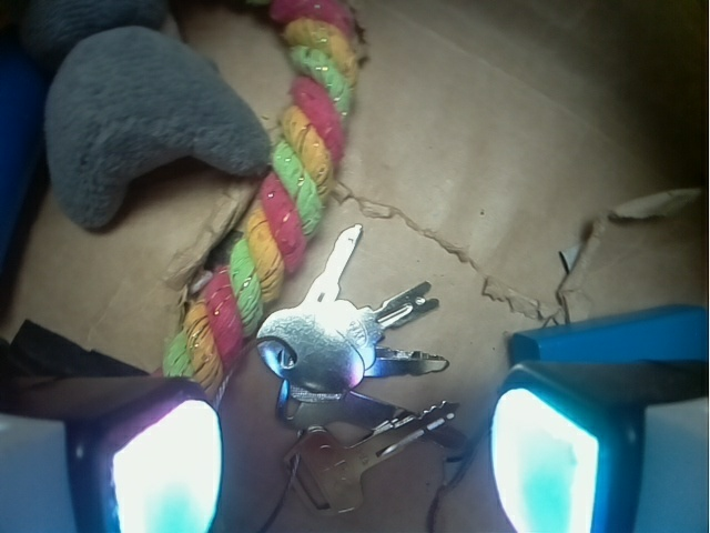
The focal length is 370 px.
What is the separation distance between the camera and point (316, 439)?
10.9 cm

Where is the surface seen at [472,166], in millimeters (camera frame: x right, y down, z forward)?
(43, -34, 116)

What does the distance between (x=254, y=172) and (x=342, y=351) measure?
0.187 ft

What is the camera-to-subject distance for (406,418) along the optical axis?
0.111 metres

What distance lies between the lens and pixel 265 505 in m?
0.106

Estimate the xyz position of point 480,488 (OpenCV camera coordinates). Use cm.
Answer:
(4.6, 6.9, 11.2)

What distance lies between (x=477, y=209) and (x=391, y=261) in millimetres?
33

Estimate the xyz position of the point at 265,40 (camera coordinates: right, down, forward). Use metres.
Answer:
(-0.022, -0.072, 0.111)

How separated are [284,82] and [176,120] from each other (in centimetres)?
4.4

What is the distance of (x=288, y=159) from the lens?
0.094 meters

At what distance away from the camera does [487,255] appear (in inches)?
4.53

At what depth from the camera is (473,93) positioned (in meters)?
0.116

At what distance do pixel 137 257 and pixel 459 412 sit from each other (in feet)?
0.353

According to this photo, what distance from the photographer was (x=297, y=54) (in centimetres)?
9.8

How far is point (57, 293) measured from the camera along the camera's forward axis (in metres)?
0.102

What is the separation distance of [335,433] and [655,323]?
0.328ft

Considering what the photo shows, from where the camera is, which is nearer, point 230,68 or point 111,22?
point 111,22

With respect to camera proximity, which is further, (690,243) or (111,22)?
(690,243)

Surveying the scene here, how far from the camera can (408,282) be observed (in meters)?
0.113

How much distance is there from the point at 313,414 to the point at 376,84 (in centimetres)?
10.4
